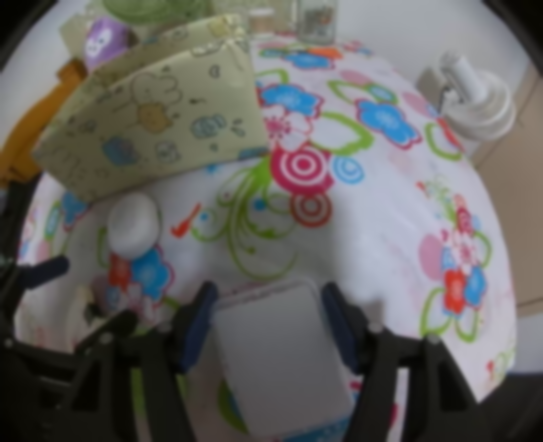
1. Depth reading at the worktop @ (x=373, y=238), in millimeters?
Looks like 134 millimetres.
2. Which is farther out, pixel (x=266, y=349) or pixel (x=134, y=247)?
Probably pixel (x=134, y=247).
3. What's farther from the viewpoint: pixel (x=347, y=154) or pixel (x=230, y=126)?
My answer is pixel (x=347, y=154).
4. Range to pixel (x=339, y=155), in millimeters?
Roughly 161 millimetres from the viewpoint.
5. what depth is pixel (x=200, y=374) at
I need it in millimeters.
Its depth is about 107 millimetres.
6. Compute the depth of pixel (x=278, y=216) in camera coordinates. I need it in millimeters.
Depth: 144 millimetres.
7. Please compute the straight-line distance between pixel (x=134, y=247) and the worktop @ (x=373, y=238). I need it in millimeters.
167 millimetres or so.
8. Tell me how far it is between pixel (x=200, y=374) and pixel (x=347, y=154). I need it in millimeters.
They're about 201 millimetres apart.
